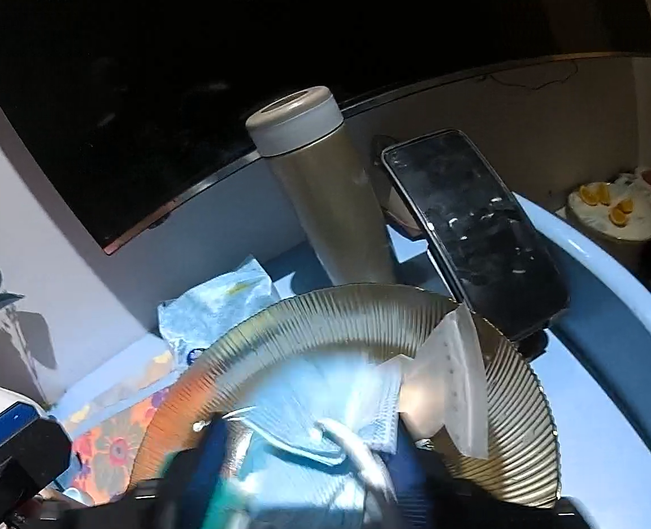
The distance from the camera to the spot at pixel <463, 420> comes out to 168 mm.
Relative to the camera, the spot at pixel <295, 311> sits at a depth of 270 mm.
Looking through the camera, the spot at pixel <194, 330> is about 330 mm away.
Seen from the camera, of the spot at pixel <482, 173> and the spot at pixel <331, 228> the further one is the spot at pixel <331, 228>.
